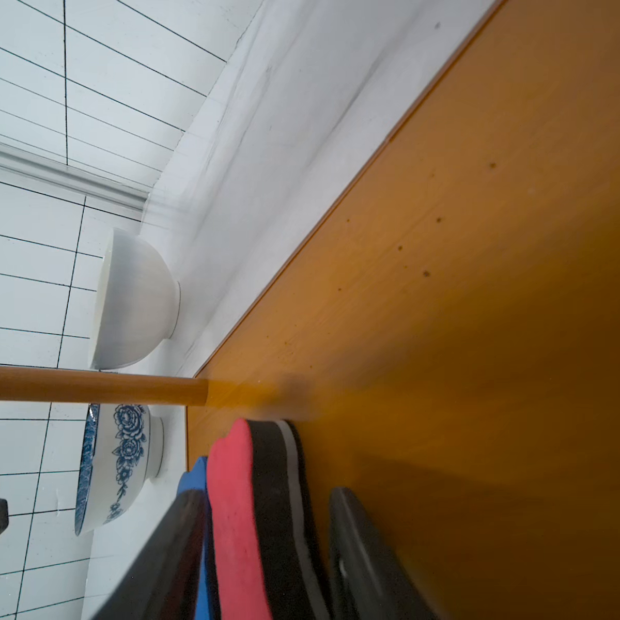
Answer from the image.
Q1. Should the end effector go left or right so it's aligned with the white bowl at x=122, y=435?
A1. Left

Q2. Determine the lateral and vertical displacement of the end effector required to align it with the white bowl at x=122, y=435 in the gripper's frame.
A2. Left 4.3 in and down 4.2 in

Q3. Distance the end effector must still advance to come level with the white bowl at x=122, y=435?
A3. 5.2 in

